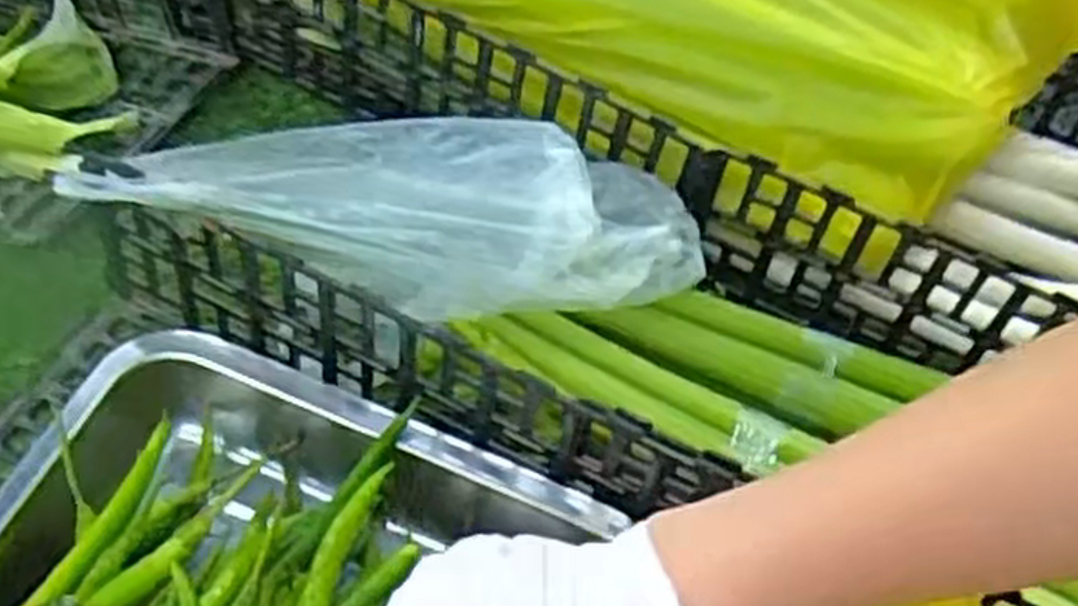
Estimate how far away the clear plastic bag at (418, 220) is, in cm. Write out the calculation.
Edges: (56, 175), (702, 277)
True size: about 33.0 cm
Apparent size = sqrt((702 - 56)^2 + (277 - 175)^2) = 654 px
Focal length: about 1170 px
Depth = focal length * true size / apparent size = 1170 * 33.0 / 654 = 59.0 cm
